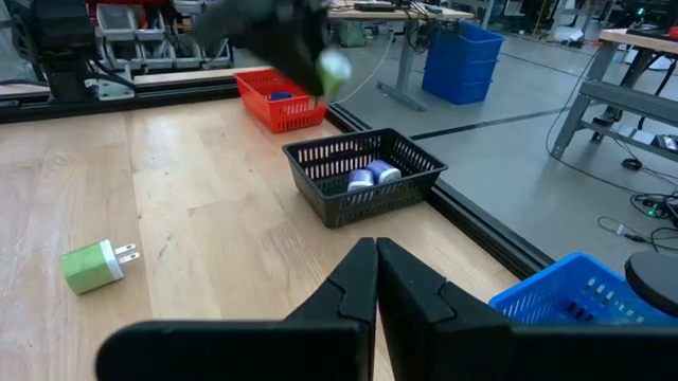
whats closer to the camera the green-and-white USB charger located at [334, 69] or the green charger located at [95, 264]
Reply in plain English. The green charger is nearer the lens.
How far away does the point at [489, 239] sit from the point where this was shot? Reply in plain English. Roughly 0.34 m.
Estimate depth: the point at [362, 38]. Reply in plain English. It's 4.06 m away.
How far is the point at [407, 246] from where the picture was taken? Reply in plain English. Its depth is about 0.34 m.
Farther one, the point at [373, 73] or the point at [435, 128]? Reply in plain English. The point at [373, 73] is farther.
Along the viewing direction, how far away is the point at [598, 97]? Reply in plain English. Roughly 1.93 m.
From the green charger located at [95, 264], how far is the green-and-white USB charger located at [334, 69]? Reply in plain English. approx 0.26 m
